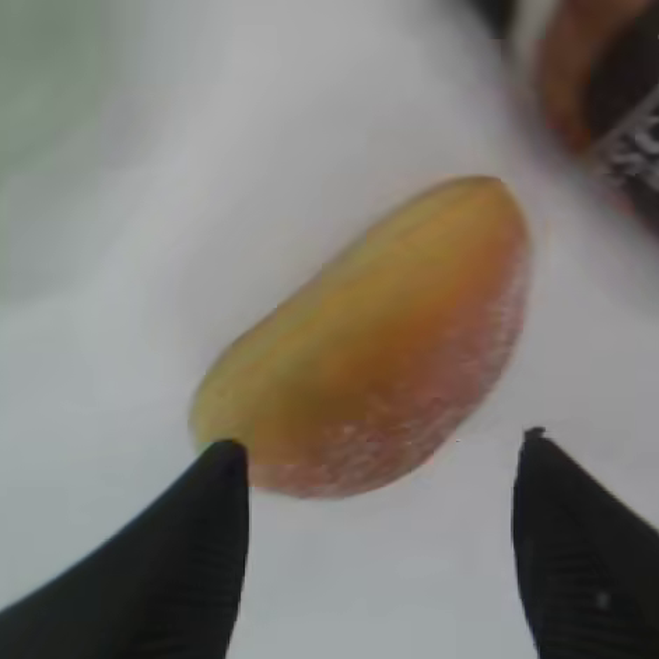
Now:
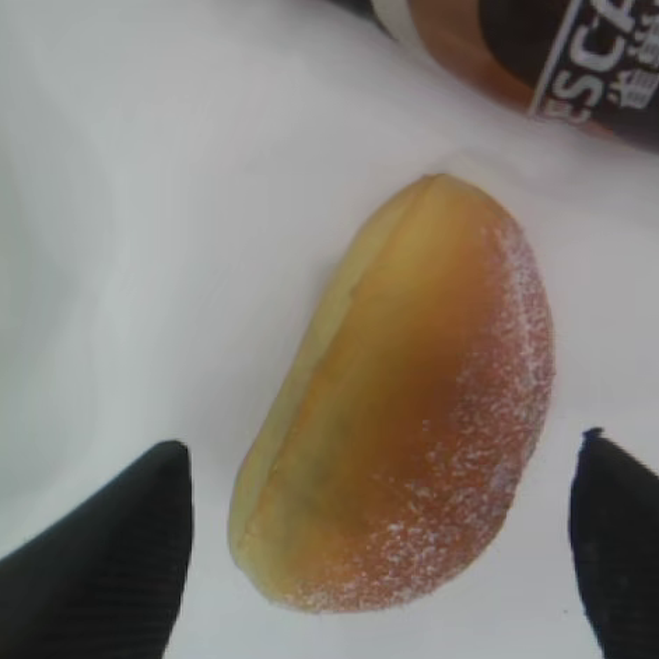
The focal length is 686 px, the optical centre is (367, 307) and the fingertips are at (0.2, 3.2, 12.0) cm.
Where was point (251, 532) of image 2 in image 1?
[224, 396]
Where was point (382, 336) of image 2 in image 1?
[403, 279]
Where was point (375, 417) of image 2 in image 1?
[371, 338]
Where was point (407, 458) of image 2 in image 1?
[381, 378]
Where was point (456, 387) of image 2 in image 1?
[442, 339]
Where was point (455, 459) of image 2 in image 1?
[417, 393]
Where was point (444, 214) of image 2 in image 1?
[489, 209]
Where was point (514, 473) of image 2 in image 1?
[456, 421]
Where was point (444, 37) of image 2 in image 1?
[548, 77]
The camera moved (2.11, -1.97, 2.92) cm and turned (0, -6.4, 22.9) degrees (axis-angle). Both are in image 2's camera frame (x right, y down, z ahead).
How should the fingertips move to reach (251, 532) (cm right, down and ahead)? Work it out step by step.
Match in image 1: (224, 396)
Lens distortion: small
Without the rotation = (224, 396) rotated by (0, 6.4, -22.9) degrees = (345, 428)
Shift in y = 428 - 532 = -104 px
Pixels from centre = 428 - 307 = 121 px
Depth = (focal length * move down - pixels from centre * move ahead) / shift = (686 * (-1.97) - 121 * 2.92) / (-104) = (-1351.42 - 353.32) / (-104) = -1704.74 / (-104) = 16.4 cm
Right of the camera = (x - centre x) * depth / focal length = (251 - 367) * 16.4 / 686 = -2.8 cm
Down from the camera = (y - centre y) * depth / focal length = (532 - 307) * 16.4 / 686 = 5.4 cm
Offset = (right, down, depth) - fingertips = (-2.8, 5.4, 16.4) - (0.2, 3.2, 12.0) = (-3.0, 2.2, 4.4) cm
Would the fingertips close on that exact spot? no
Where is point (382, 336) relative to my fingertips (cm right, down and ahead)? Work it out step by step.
Match in image 1: (403, 279)
Lens distortion: small
Without the rotation = (403, 279) rotated by (0, 6.4, -22.9) degrees = (465, 252)
Shift in y = 252 - 336 = -84 px
Pixels from centre = 252 - 307 = -55 px
Depth = (focal length * move down - pixels from centre * move ahead) / shift = (686 * (-1.97) - (-55) * 2.92) / (-84) = (-1351.42 - (-160.6)) / (-84) = -1190.82 / (-84) = 14.2 cm
Right of the camera = (x - centre x) * depth / focal length = (382 - 367) * 14.2 / 686 = 0.3 cm
Down from the camera = (y - centre y) * depth / focal length = (336 - 307) * 14.2 / 686 = 0.6 cm
Offset = (right, down, depth) - fingertips = (0.3, 0.6, 14.2) - (0.2, 3.2, 12.0) = (0.1, -2.6, 2.2) cm
Would the fingertips close on that exact spot? no
